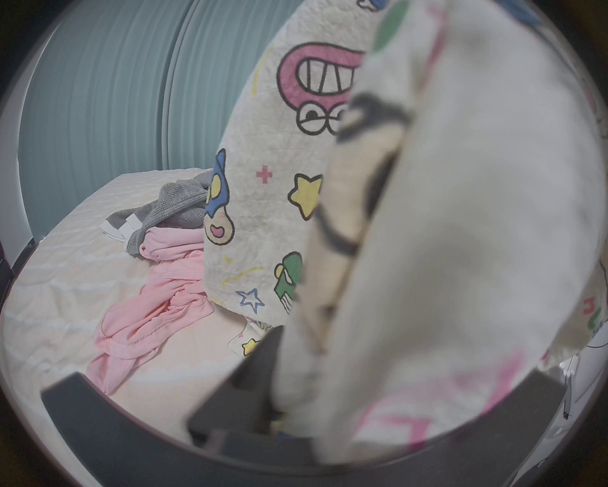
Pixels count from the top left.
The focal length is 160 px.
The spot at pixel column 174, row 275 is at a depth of 17.5 cm.
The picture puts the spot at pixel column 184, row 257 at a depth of 20.3 cm.
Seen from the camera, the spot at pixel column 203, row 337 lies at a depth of 15.0 cm.
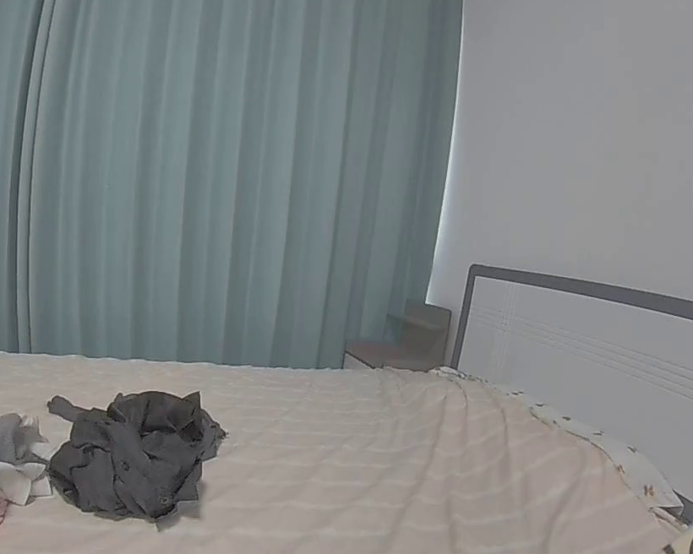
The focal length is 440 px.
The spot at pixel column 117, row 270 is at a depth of 153.0 cm.
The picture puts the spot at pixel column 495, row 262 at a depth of 165.9 cm.
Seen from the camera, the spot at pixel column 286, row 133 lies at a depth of 173.4 cm.
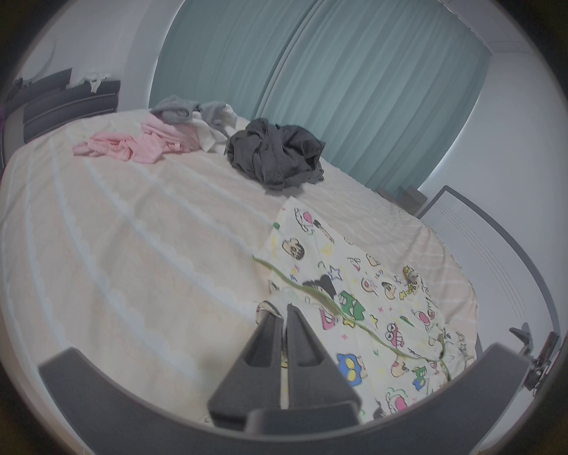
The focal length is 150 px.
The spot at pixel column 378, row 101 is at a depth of 92.2 cm.
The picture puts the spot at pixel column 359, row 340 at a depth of 15.2 cm.
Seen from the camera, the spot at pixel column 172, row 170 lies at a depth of 25.1 cm.
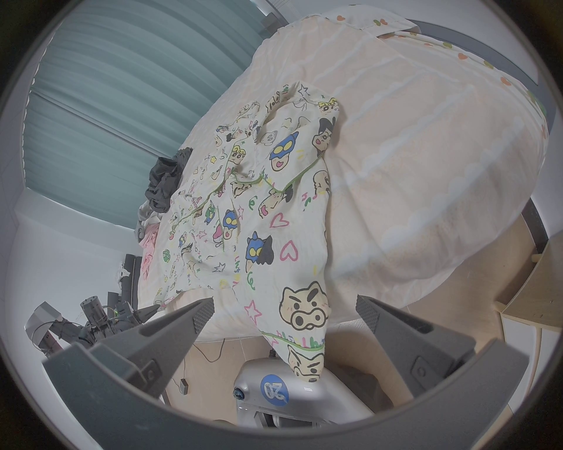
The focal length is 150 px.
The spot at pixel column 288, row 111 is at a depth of 22.4 cm.
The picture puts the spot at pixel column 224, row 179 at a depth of 27.8 cm.
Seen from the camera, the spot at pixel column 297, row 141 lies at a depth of 17.4 cm.
